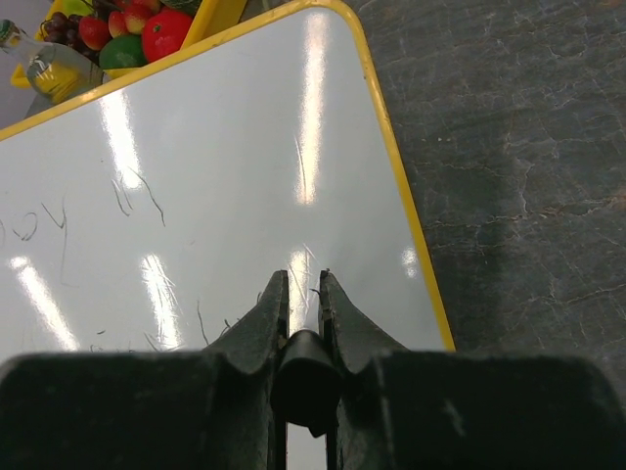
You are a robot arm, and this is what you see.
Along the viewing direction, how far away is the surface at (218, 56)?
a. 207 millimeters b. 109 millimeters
a
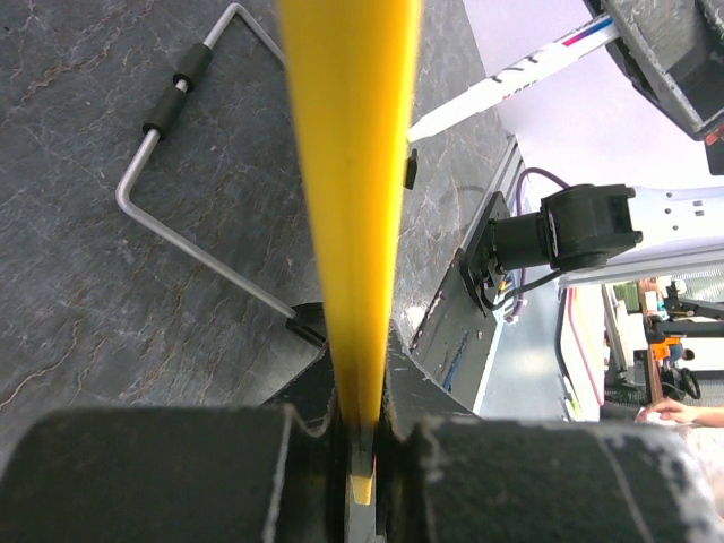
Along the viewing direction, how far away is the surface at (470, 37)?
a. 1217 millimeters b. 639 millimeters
b
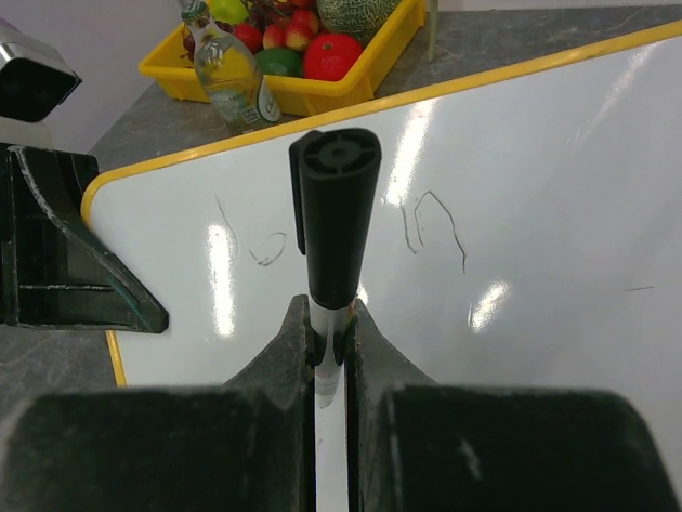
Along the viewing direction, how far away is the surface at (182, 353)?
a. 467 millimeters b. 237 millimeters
b
